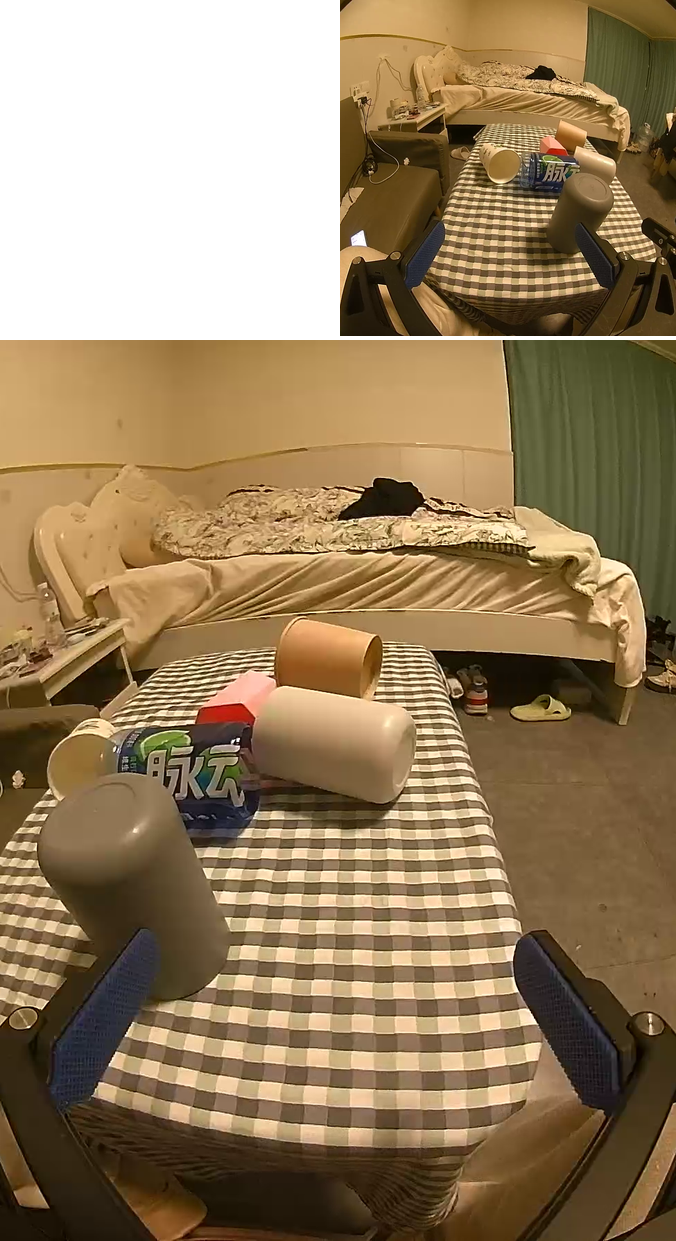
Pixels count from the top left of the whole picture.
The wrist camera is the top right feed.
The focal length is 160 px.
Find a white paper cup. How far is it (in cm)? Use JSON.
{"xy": [499, 162], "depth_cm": 29.7}
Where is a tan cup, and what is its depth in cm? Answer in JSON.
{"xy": [571, 136], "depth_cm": 40.8}
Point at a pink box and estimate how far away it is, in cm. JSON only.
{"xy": [551, 146], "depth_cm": 33.5}
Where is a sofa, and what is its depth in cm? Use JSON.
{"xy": [373, 186], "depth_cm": 54.3}
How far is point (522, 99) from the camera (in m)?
1.210
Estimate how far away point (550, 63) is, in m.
2.127
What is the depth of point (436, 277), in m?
0.159
